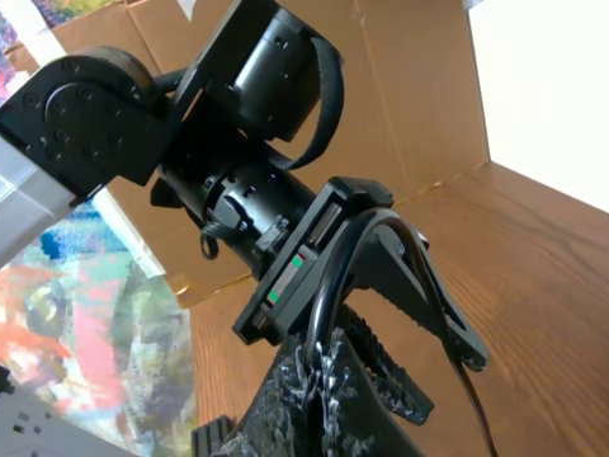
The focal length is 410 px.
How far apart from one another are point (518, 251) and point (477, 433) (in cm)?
34.5

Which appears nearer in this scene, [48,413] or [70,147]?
[70,147]

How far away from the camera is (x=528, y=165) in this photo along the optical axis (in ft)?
2.862

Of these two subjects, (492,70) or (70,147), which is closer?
(70,147)

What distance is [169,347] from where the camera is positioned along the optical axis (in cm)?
100.8

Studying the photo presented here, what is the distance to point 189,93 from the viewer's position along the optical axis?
8.07 inches

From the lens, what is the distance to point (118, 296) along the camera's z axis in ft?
2.998

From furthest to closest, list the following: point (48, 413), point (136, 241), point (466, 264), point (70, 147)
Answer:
point (136, 241), point (466, 264), point (48, 413), point (70, 147)

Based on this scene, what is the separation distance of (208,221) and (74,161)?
7.2 centimetres

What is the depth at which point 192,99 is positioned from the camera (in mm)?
205

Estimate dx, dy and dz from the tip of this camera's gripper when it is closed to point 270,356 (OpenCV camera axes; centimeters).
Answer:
(-6.0, 19.3, 64.0)

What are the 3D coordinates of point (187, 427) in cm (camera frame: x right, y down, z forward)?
(-32.4, 54.9, 113.5)

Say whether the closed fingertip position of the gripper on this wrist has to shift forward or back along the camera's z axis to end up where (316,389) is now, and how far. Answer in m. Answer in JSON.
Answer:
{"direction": "back", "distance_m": 0.021}

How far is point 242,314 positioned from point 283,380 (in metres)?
0.137

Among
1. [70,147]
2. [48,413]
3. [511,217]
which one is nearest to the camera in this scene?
[70,147]

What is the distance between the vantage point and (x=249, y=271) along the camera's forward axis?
96.5 cm

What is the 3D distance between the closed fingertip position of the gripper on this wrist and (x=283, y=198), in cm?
12.7

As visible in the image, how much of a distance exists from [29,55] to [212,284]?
55.9 cm

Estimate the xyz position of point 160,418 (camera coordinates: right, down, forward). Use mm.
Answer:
(-385, 508, 1098)

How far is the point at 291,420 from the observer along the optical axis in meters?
0.065

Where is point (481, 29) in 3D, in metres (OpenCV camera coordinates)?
(0.359, -0.403, 0.827)

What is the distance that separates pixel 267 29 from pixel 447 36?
0.756m

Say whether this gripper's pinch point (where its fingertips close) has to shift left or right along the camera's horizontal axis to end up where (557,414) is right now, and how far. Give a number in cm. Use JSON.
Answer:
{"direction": "right", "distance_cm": 30.4}

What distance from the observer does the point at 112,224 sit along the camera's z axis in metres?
0.835

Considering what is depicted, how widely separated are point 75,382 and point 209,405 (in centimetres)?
49.2

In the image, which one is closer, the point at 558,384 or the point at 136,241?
the point at 558,384

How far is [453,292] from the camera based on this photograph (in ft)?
2.303
